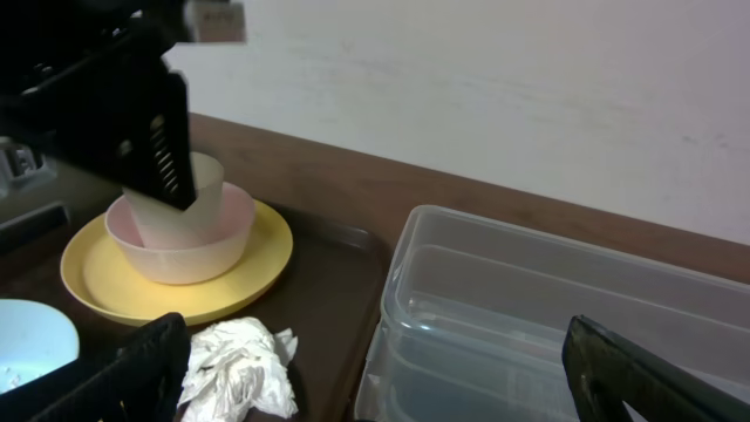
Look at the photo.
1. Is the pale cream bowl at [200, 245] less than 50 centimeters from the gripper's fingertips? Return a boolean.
true
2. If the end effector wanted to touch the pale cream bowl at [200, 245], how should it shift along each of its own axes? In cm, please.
Go 13.6 centimeters left, 7.9 centimeters down and 18.8 centimeters forward.
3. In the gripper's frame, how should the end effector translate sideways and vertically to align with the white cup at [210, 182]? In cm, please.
Aligning the claw with the white cup at [210, 182] in the gripper's frame takes 12.6 centimeters left and 3.2 centimeters down.
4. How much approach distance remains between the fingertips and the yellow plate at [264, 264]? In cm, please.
The yellow plate at [264, 264] is 21.7 centimeters ahead.
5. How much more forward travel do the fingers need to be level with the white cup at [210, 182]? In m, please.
About 0.203 meters along the axis.
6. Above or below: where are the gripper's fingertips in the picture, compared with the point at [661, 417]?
In the picture, the gripper's fingertips are above the point at [661, 417].
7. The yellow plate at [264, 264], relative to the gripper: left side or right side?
Left.
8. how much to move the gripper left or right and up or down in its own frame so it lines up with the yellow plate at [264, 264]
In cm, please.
To center the yellow plate at [264, 264] on the tool axis, the gripper moves 9.8 centimeters left and 11.5 centimeters down.
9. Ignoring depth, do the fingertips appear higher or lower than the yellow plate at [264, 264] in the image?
The fingertips are lower in the image.
